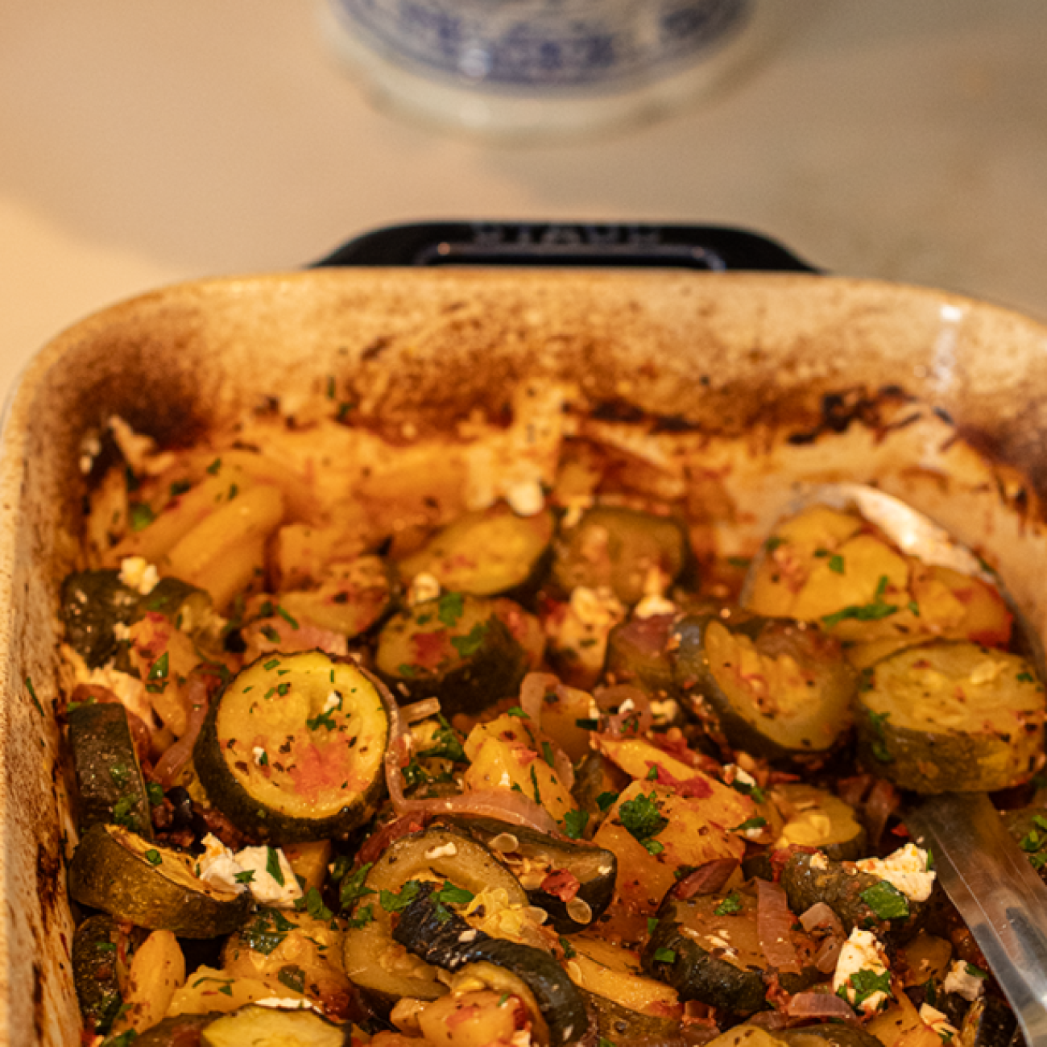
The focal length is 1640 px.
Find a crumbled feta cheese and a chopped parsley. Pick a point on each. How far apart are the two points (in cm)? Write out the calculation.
Crumbled feta cheese: pixel (252, 862), depth ~ 26.5 cm
Chopped parsley: pixel (865, 608), depth ~ 31.6 cm
Difference in the image plane ~ 11.7 cm
Depth difference = 31.6 - 26.5 = 5.1 cm
Total distance = sqrt(difference in the image plane**2 + depth difference**2) = sqrt(11.7**2 + 5.1**2) = 12.8 cm
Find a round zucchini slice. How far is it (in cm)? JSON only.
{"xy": [295, 747], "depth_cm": 27.4}
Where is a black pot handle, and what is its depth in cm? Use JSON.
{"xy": [564, 247], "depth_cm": 36.1}
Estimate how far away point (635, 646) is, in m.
0.306
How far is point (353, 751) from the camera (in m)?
0.275
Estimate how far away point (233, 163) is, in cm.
44.3
